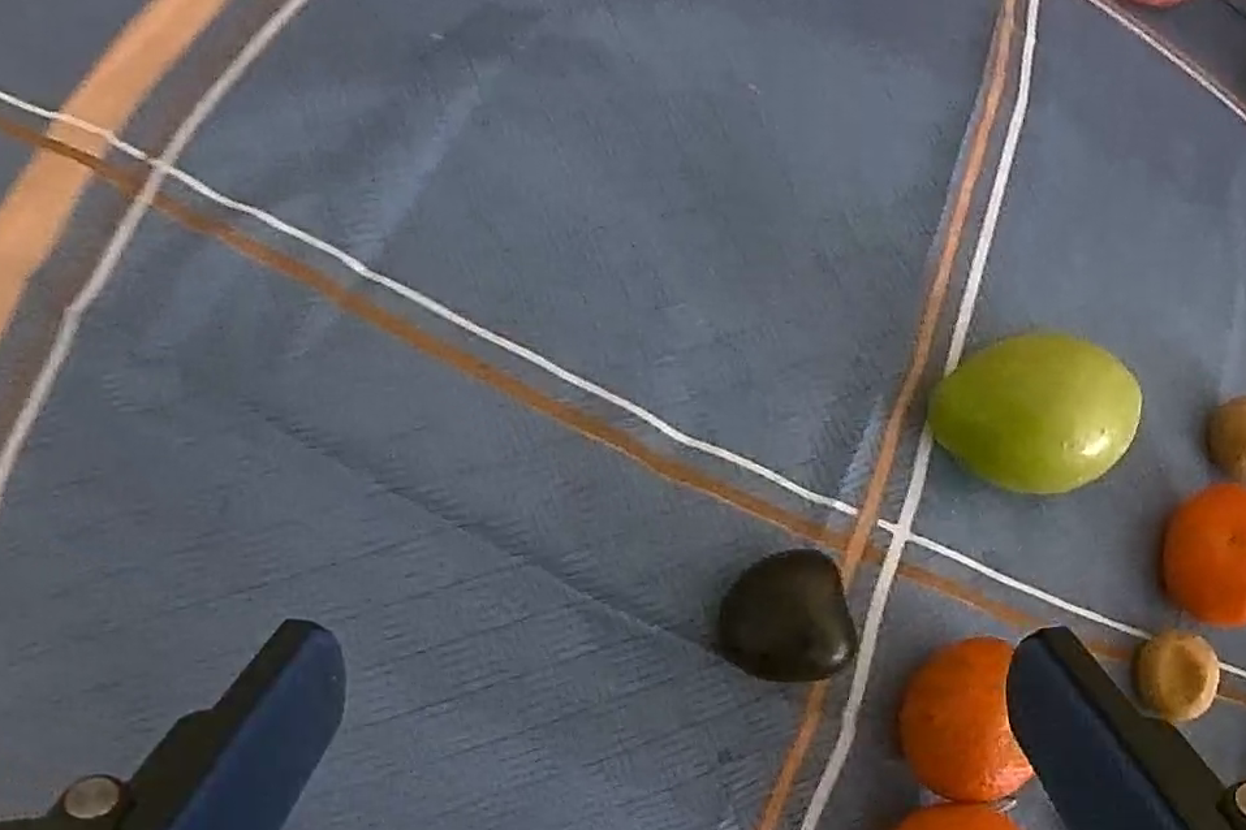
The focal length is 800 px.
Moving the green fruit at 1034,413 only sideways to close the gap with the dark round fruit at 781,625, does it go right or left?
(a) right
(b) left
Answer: (b) left
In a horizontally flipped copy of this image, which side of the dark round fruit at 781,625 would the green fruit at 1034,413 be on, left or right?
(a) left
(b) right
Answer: (a) left
